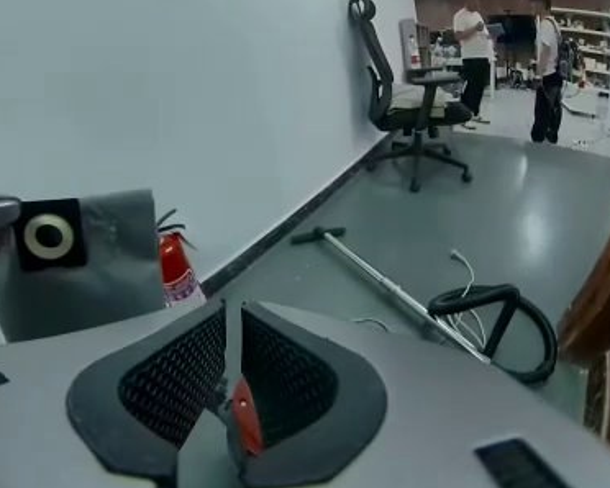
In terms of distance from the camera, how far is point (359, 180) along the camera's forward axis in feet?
5.30

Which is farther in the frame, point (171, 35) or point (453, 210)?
point (453, 210)

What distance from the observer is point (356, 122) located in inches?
59.18

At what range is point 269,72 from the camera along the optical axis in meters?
0.82

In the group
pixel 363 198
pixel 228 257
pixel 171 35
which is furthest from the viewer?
pixel 363 198

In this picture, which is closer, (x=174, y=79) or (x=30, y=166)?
(x=30, y=166)

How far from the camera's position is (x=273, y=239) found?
1179mm

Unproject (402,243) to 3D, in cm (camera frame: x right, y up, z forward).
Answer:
(43.8, -0.7, 115.7)

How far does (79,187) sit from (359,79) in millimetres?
1616

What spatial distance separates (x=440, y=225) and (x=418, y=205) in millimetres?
181

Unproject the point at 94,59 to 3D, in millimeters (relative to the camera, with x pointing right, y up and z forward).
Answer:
(-499, 436, 344)

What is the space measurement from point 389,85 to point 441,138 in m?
1.04

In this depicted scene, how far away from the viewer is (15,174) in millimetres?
309

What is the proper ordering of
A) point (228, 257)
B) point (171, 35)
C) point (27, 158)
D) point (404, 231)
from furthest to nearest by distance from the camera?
point (404, 231), point (228, 257), point (171, 35), point (27, 158)

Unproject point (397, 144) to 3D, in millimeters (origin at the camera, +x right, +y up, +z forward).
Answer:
(713, 690, 1764)

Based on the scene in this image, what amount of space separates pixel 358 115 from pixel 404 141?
45.3 cm

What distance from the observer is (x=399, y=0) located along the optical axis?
1682mm

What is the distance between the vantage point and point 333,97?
4.011 feet

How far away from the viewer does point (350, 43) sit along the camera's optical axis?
3.920 feet

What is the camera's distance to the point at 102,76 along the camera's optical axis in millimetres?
381

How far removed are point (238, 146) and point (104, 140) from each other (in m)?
0.48

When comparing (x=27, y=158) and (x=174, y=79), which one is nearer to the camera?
(x=27, y=158)

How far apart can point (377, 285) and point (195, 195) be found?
2.457ft
